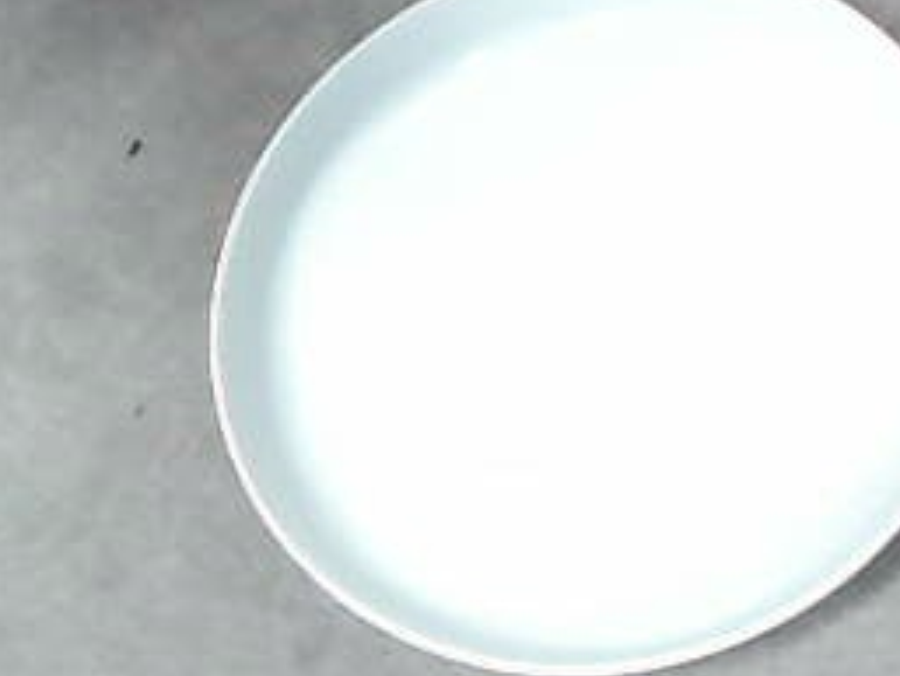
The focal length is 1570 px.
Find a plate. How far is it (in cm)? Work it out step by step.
Pixel: (604, 316)
Opposite edges: (326, 589), (883, 32)
Span in pixels = √((883 − 326)² + (589 − 32)²) = 788 px
Physical span ≈ 18.7 cm
Distance = focal length × physical span / span in pixels = 1570 × 18.7 / 788 = 37.3 cm
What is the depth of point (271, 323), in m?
0.402
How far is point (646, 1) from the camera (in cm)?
40.0
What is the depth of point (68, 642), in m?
0.401
